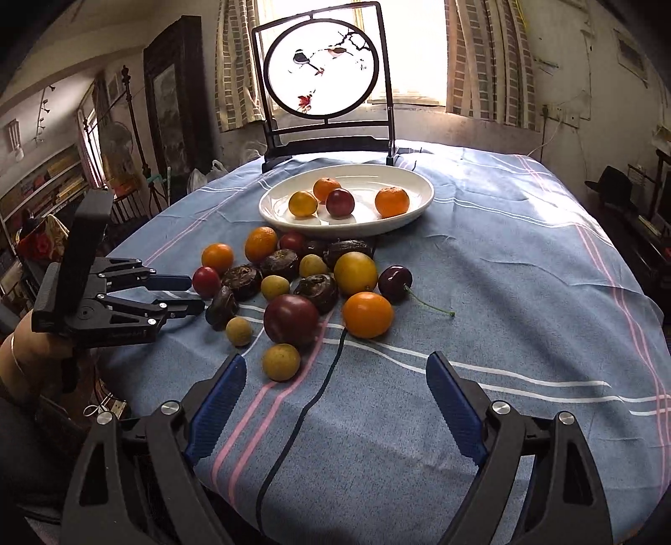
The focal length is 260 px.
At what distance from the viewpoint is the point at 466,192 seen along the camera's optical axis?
0.41 meters

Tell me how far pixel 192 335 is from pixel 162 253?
0.23 m

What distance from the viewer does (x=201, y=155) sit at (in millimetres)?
1439

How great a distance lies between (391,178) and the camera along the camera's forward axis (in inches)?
16.35

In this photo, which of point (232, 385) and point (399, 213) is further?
point (399, 213)

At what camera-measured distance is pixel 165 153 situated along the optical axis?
1.47 metres

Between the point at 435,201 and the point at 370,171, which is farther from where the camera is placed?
the point at 370,171

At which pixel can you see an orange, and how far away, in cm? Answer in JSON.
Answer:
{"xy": [368, 315], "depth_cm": 17.8}

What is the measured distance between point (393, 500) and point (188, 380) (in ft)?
0.52

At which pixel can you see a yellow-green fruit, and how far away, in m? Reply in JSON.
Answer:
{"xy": [281, 362], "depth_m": 0.162}

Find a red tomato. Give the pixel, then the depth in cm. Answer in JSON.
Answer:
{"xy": [206, 282], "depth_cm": 24.4}

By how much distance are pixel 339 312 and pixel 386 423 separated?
0.341ft

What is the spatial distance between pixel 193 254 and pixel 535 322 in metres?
0.41

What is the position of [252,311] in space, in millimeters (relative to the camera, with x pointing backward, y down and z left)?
(-232, 24, 79)

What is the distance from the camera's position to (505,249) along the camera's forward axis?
0.841 feet

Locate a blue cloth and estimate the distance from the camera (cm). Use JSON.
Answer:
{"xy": [503, 294], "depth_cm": 19.4}

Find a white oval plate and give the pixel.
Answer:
[420,203]

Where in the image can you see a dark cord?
(319, 394)

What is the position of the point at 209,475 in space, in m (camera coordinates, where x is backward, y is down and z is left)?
(-0.112, 0.117, 0.079)

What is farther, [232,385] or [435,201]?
[435,201]

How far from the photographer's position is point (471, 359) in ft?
0.54

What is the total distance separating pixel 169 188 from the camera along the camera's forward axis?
157.1cm

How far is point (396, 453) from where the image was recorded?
114 millimetres
